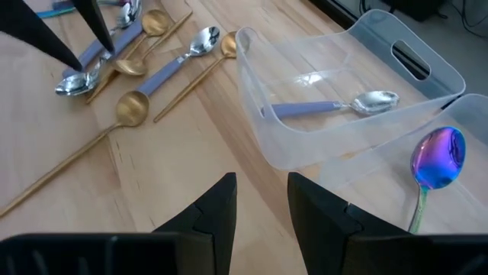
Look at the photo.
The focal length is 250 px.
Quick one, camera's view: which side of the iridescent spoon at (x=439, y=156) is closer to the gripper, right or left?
left
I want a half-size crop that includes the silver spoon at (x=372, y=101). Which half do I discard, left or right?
left
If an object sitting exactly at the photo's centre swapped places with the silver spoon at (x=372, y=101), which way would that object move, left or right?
right
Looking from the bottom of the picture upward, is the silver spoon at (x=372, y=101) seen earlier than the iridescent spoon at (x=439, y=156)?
no
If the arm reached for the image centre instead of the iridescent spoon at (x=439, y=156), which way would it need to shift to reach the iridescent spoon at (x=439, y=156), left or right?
right
